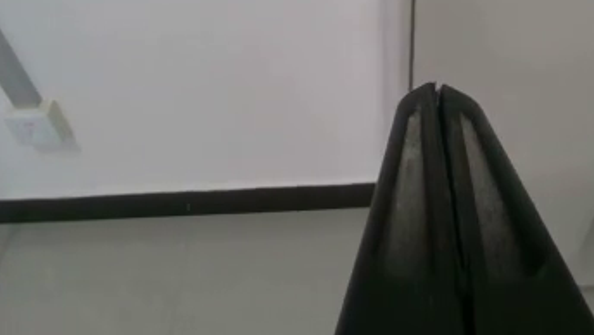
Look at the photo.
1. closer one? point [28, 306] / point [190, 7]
point [190, 7]
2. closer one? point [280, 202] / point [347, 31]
point [347, 31]
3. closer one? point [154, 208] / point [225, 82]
point [225, 82]
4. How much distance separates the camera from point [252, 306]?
1.030 meters
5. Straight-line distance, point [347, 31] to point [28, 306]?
0.747 meters
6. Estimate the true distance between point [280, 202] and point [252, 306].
0.199 meters
